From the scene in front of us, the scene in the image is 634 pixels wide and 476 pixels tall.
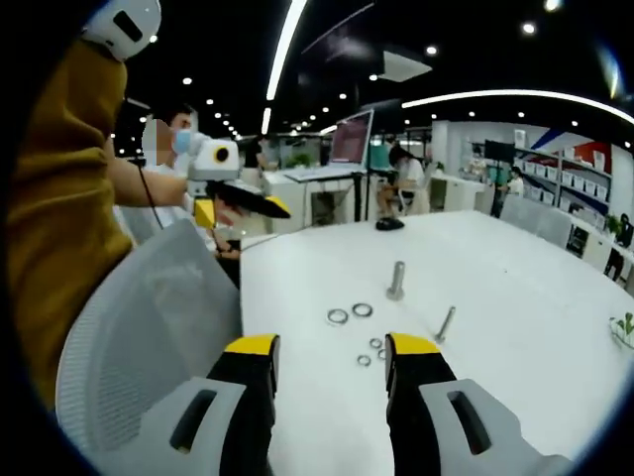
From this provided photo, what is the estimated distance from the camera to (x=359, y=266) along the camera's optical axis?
0.46 metres

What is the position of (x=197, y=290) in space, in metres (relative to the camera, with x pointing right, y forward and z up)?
(-0.188, 0.268, -0.071)

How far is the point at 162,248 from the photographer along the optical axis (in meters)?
0.23

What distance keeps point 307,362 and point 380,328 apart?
11.8cm

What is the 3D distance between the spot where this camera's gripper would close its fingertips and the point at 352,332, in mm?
173

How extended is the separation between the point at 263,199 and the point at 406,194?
2.10m

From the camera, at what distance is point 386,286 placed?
383 mm

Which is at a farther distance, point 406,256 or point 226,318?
point 406,256

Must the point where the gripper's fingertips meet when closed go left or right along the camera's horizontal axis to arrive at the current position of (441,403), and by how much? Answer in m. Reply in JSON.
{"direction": "right", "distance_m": 0.033}

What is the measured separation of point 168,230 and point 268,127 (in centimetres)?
507.9

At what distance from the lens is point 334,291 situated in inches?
14.83

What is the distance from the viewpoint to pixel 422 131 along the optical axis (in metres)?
4.08

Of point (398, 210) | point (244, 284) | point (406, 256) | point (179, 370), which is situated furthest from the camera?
point (398, 210)

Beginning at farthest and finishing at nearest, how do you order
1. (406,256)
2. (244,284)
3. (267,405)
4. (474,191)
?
(474,191) → (406,256) → (244,284) → (267,405)

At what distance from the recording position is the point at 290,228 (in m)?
2.32

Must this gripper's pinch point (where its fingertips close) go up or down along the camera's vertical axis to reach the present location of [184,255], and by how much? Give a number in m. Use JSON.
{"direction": "up", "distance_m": 0.042}

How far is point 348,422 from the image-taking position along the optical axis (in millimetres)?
155

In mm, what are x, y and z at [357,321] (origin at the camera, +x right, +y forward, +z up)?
(51, 300, -120)

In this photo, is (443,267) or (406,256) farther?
(406,256)

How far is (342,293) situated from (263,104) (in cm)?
502.2

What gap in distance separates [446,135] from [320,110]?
286.0 centimetres

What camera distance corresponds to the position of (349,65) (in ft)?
1.97

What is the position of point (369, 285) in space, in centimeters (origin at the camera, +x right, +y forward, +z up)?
(8.8, 38.9, -8.1)

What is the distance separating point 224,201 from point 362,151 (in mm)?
599

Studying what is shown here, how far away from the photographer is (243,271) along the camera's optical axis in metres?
0.45

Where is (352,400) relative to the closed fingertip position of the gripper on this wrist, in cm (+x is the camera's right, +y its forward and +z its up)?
(2.7, 5.6, -11.0)

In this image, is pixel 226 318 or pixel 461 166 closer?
pixel 226 318
